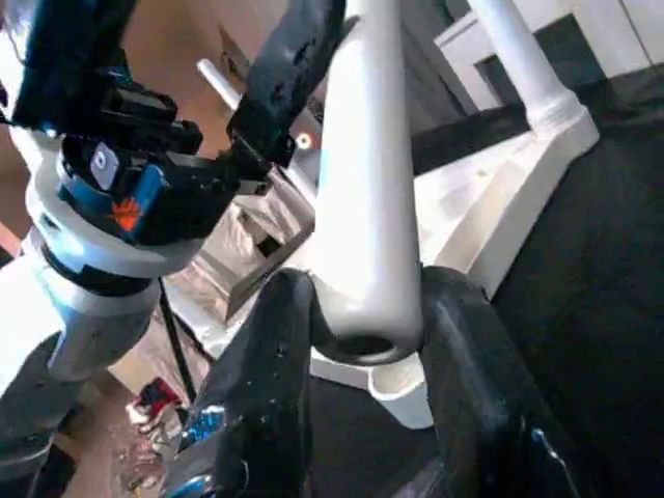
Measured from the camera, the spot at pixel x=362, y=327 is 95 millimetres away.
The estimated distance from the spot at pixel x=361, y=293 to the spot at pixel x=362, y=327 is 8 millimetres.
The camera depth at the spot at pixel x=361, y=293 is 96 millimetres.
